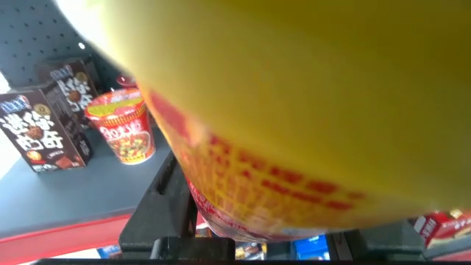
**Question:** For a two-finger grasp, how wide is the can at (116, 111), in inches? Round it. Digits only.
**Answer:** 3

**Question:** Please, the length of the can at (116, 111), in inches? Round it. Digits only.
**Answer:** 5

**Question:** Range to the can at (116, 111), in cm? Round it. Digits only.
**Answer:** 35

